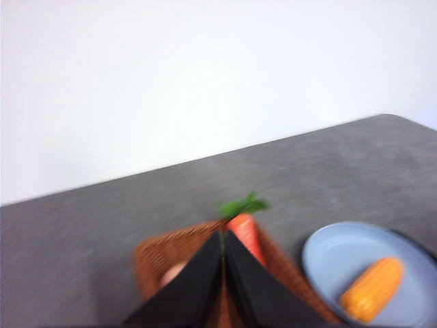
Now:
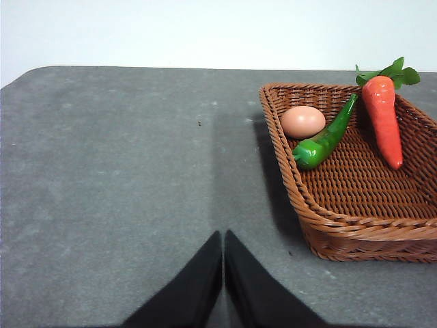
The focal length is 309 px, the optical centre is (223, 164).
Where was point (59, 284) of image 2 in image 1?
out of view
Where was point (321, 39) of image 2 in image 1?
[184, 139]
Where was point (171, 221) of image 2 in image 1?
out of view
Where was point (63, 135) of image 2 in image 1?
out of view
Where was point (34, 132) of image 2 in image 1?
out of view
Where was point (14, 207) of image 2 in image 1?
out of view
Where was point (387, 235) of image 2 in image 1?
out of view
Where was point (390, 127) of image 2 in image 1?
hidden
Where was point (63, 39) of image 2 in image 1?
out of view
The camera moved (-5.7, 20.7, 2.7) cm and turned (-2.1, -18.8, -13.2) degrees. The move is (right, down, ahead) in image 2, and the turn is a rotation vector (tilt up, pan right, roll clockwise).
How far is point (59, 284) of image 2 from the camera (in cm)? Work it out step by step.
Same point in image 1: out of view, so can't triangulate
Depth by eye ≈ 24.2 cm
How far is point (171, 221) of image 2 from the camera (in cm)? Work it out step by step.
Same point in image 1: out of view, so can't triangulate
Depth by eye ≈ 30.5 cm
